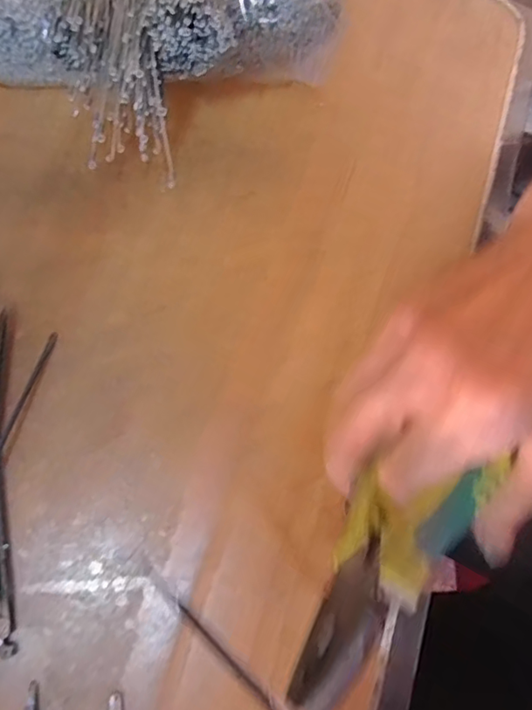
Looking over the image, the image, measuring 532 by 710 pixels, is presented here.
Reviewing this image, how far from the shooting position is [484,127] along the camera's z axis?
321 mm

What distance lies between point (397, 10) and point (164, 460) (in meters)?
0.317

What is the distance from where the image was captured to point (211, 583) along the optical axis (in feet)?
0.863

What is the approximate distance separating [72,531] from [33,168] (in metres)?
0.207

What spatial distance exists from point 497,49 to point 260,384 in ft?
0.868

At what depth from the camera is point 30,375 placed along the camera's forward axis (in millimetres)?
276

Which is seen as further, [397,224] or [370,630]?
[397,224]

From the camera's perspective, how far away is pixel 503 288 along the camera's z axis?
193 millimetres

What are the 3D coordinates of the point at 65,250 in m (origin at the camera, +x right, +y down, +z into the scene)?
(-0.115, -0.060, 0.291)

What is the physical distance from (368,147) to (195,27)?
12.7 cm

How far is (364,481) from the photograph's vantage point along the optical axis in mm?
219

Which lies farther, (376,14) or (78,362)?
(376,14)

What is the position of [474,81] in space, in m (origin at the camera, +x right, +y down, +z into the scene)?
(0.130, -0.173, 0.326)

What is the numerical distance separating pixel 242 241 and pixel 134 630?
0.652 ft

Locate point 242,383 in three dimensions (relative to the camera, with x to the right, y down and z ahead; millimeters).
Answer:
(-13, 14, 281)

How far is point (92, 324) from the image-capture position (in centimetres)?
28.4

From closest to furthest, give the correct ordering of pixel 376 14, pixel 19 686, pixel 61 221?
pixel 19 686
pixel 61 221
pixel 376 14

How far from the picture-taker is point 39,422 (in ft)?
0.888

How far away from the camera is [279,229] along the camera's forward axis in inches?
11.65

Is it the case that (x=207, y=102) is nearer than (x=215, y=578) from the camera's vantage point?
No

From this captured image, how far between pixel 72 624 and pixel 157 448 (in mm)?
86

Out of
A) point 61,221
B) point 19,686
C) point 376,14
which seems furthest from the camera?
point 376,14

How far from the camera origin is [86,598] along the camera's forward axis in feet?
0.849
